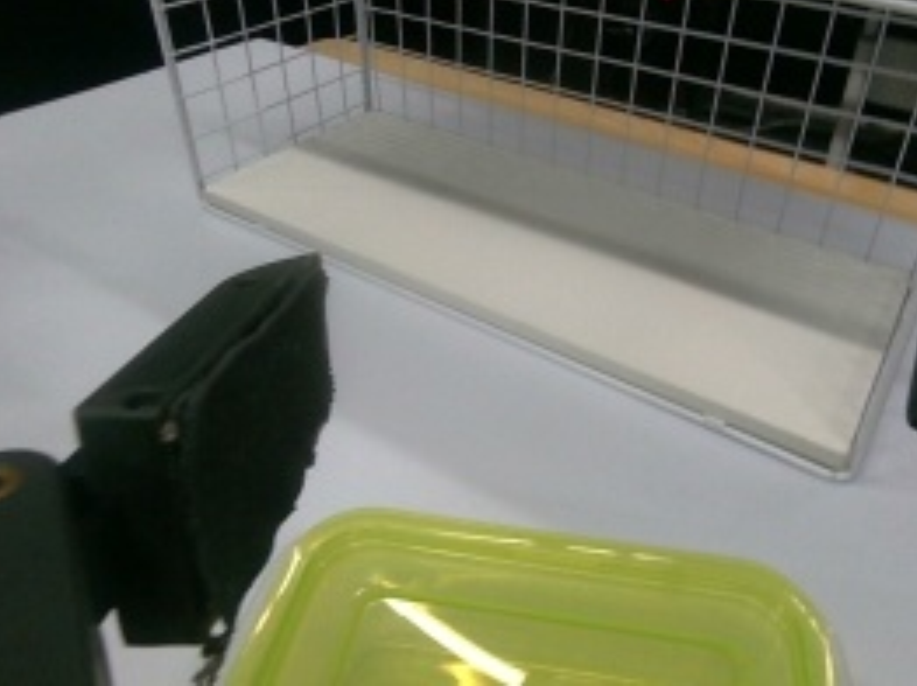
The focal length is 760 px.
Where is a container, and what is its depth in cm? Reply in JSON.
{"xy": [540, 621], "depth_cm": 22.0}
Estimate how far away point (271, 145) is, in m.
0.549
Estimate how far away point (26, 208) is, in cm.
46.2
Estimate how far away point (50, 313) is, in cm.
37.9
